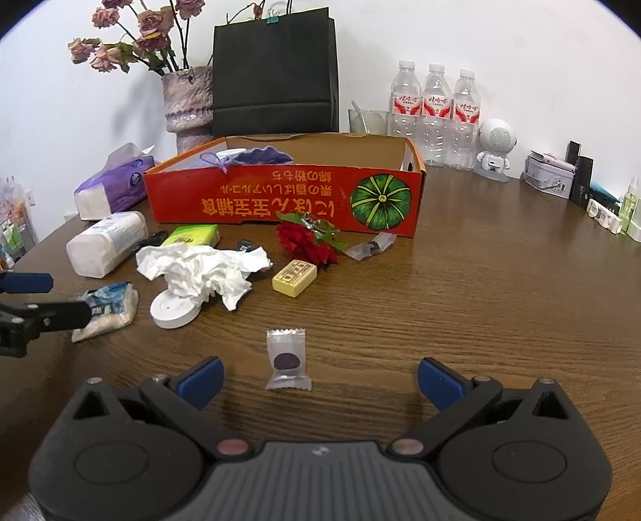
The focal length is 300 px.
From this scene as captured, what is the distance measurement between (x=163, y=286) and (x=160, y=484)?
9.14 inches

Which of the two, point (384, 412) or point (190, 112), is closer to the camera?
point (384, 412)

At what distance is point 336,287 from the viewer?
234mm

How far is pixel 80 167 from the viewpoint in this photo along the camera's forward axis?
0.804 metres

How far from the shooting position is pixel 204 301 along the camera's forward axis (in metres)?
0.222

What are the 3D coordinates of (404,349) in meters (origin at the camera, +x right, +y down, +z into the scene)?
(0.053, 0.039, 0.182)

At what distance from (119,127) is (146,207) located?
0.591m

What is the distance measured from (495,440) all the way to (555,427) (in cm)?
1.9

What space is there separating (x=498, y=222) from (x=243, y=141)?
1.447 ft

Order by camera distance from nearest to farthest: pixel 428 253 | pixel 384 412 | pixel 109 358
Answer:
pixel 384 412 < pixel 109 358 < pixel 428 253

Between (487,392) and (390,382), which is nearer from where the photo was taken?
(487,392)

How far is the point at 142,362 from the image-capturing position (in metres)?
0.173

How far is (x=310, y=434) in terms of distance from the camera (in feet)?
0.455

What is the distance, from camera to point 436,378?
112mm

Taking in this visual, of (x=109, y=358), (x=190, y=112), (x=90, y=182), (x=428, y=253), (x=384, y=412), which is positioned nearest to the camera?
(x=384, y=412)

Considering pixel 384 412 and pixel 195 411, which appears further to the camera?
pixel 384 412

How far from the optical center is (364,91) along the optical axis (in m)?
0.549

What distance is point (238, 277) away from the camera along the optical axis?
8.40 inches

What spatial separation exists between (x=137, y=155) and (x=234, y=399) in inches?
18.51

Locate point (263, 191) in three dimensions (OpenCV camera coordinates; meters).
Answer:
(-0.060, -0.101, 0.296)

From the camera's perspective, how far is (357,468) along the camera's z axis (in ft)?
0.162

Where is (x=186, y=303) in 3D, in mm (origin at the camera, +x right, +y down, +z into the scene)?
(-99, 11, 206)
